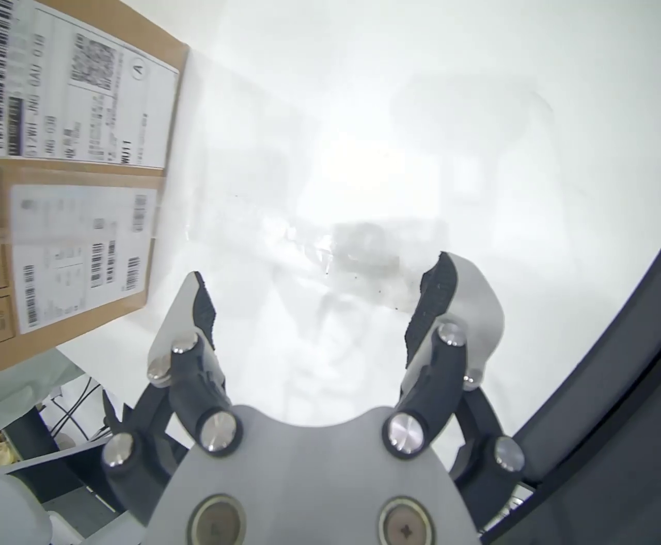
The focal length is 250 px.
### Let me know the depth of pixel (270, 19). (in meters)
0.145 m.

### If you measured from the camera, would pixel (274, 389) or pixel (182, 301) be closer?
Pixel (182, 301).

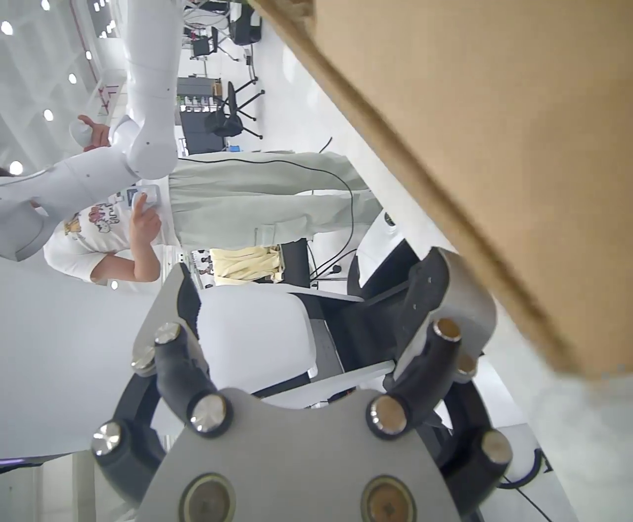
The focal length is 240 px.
### Let me know the depth of pixel (213, 463). (in meters)
0.050 m.

### If you measured from the camera, would pixel (176, 279) or pixel (282, 364) be closer?
Pixel (176, 279).

